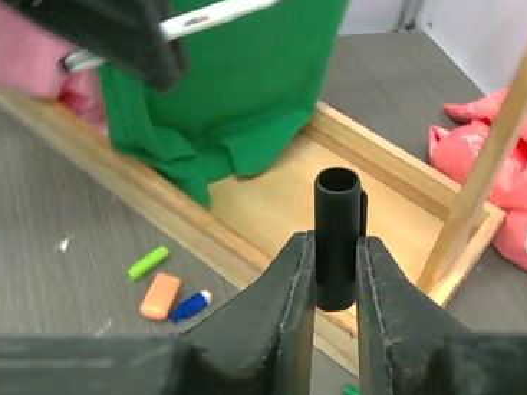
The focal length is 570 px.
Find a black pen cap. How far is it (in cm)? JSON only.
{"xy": [338, 200], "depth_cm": 13.0}
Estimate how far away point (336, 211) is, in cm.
13.2
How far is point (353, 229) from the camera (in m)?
0.14
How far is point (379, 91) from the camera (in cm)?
81.5
